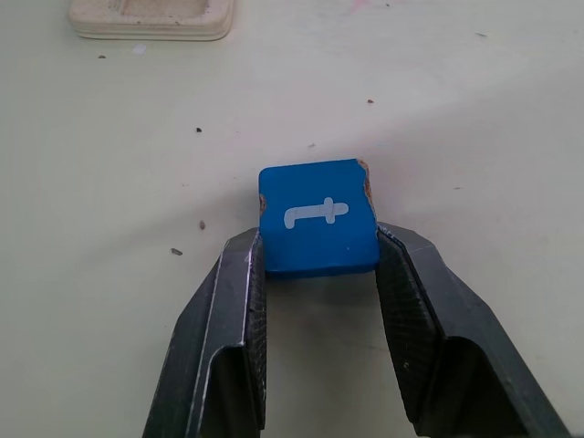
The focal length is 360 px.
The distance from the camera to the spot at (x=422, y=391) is sixty-five millimetres.
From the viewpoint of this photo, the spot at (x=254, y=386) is sixty-five millimetres away.
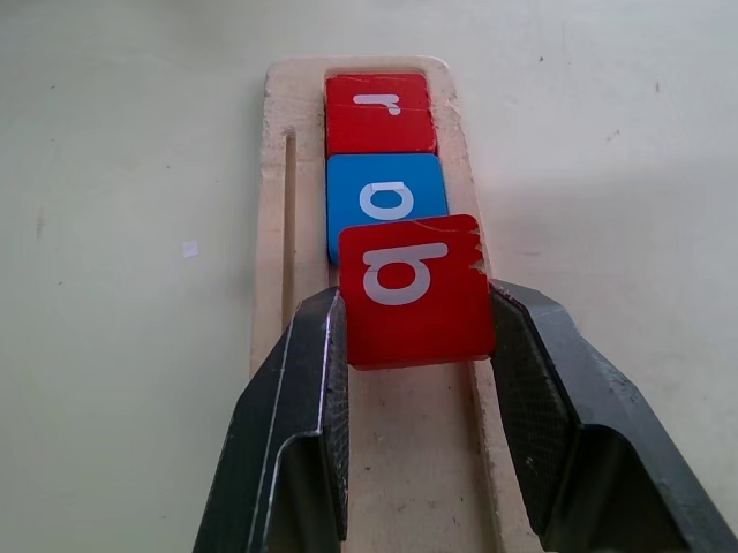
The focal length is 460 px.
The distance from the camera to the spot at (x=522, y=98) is one hundred fifty-six millimetres.
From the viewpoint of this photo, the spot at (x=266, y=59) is one hundred sixty-three millimetres away.
